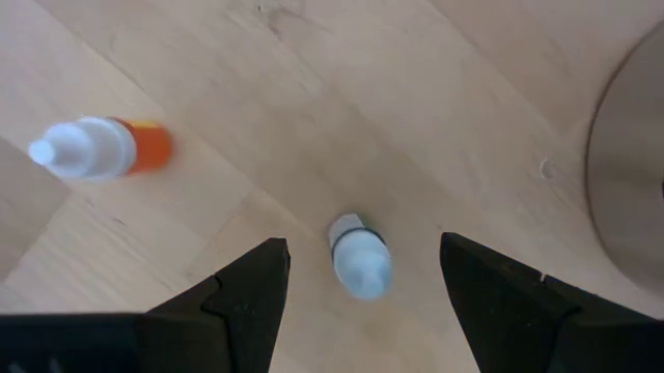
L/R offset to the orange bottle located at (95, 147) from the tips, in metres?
Left by 0.073 metres.
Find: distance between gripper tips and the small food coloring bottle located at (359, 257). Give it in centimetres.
About 1.7 centimetres.
